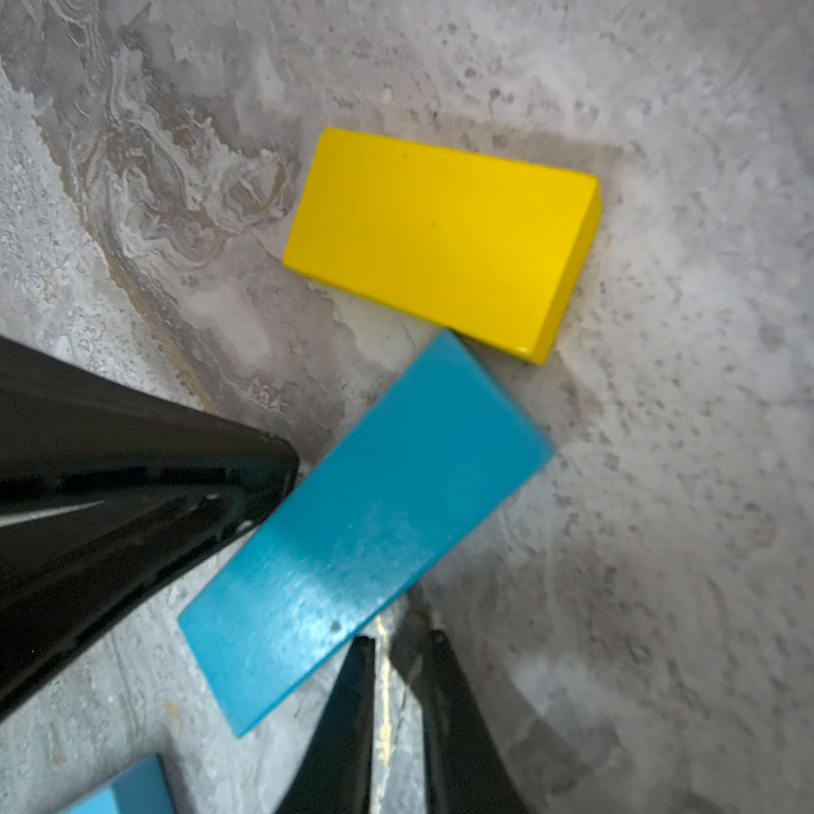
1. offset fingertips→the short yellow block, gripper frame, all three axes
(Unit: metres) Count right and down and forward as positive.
0.008, -0.076, 0.025
